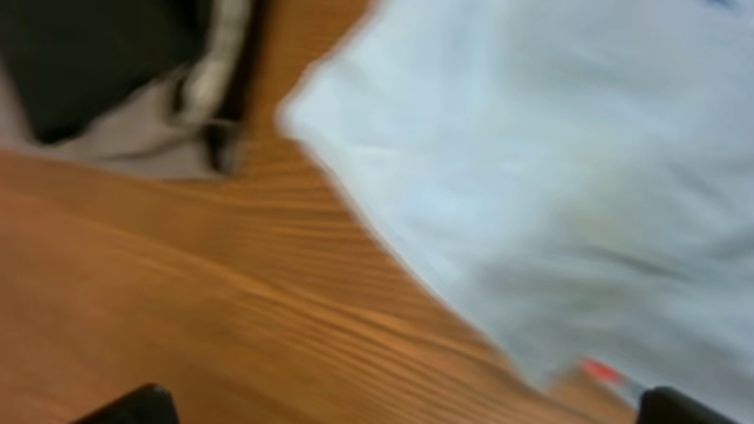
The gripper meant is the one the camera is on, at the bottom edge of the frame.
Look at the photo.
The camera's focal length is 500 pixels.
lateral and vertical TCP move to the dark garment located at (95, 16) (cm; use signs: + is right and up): -17, +6
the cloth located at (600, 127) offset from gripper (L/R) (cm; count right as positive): +9
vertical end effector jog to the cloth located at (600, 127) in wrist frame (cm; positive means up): +2
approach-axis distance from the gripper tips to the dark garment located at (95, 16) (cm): 23
